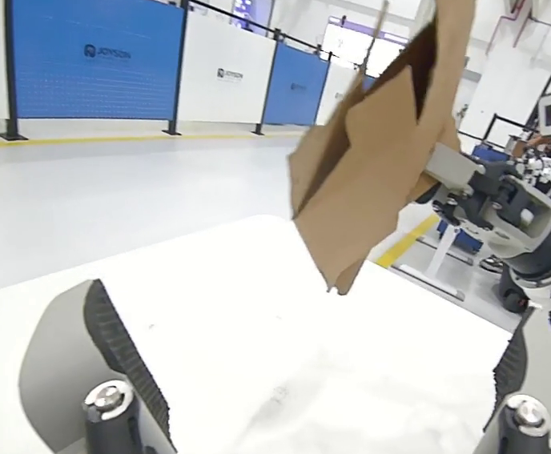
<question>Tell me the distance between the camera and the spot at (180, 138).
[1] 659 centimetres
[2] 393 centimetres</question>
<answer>[2] 393 centimetres</answer>
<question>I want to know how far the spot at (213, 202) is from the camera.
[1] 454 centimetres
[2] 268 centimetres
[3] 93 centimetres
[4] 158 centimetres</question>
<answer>[2] 268 centimetres</answer>
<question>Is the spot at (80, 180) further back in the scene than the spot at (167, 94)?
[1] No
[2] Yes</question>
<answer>[1] No</answer>
